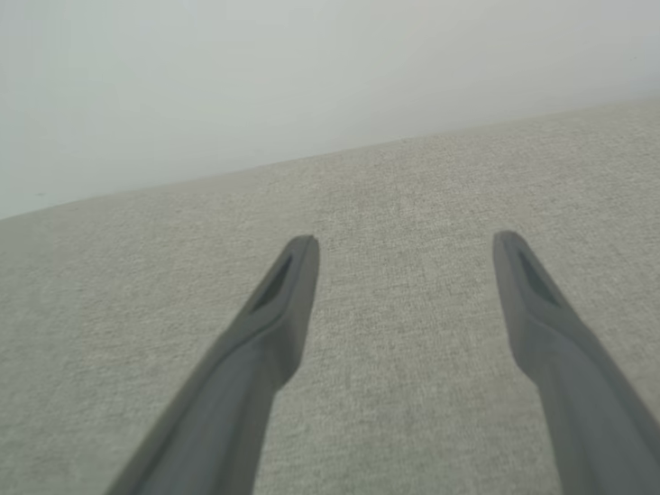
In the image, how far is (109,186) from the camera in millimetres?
616

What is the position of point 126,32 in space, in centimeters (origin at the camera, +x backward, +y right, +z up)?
(-49.7, -21.3, 22.9)

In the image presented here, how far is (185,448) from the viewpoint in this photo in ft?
0.23

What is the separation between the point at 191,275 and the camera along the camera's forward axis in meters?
0.26

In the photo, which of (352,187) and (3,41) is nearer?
(352,187)

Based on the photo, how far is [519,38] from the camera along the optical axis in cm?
46.0

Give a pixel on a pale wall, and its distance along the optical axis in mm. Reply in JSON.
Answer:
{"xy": [302, 22], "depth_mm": 474}

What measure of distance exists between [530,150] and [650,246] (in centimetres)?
12.8

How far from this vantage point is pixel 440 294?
0.20 meters

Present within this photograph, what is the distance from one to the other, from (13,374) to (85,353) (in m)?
0.03

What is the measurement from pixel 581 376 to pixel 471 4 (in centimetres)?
49.0

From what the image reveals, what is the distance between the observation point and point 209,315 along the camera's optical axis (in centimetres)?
22.7

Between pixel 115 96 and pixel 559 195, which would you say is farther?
pixel 115 96

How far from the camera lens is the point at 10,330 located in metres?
0.26

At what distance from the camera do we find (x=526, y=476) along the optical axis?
129mm

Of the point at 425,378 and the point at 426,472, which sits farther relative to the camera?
the point at 425,378

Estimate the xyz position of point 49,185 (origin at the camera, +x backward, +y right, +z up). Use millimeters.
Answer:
(-621, -347, 80)

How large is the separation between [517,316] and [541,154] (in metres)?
0.24
